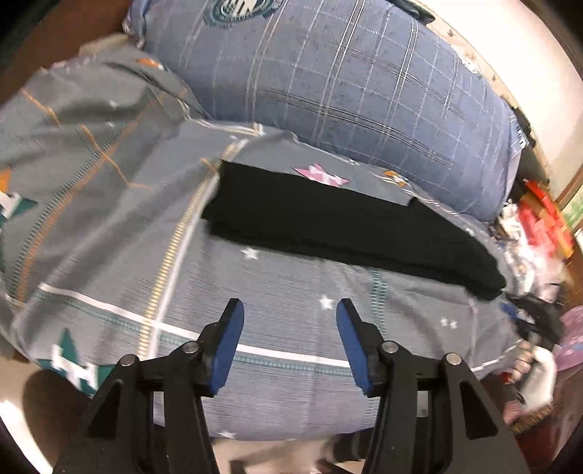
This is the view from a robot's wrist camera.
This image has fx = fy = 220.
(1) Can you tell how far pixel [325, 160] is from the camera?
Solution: 16.3 in
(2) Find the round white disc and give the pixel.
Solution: I can't tell, because I don't see any round white disc.
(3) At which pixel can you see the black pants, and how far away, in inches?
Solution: [338, 222], 10.6 in
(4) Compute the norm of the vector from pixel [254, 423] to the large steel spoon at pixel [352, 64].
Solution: I can't find the large steel spoon in this picture.
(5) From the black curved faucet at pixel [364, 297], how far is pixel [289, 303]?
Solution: I can't tell, because I don't see any black curved faucet.
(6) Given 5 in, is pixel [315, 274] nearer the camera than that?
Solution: nope
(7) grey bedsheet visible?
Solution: yep
